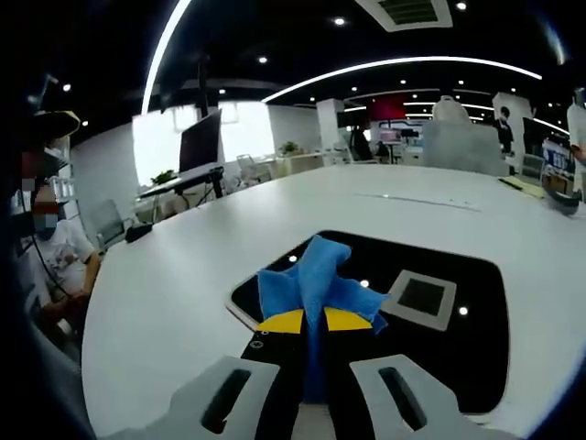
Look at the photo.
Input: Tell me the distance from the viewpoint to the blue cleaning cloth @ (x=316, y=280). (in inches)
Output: 4.9in
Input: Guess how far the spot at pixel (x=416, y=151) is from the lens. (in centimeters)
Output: 213.4cm
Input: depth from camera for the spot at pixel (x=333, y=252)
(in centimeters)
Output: 14.2cm
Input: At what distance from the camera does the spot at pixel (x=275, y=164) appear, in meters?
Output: 4.332m
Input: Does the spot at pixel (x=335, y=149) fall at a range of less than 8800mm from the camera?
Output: yes
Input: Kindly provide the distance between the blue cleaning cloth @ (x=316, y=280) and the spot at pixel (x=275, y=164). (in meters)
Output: 4.512m
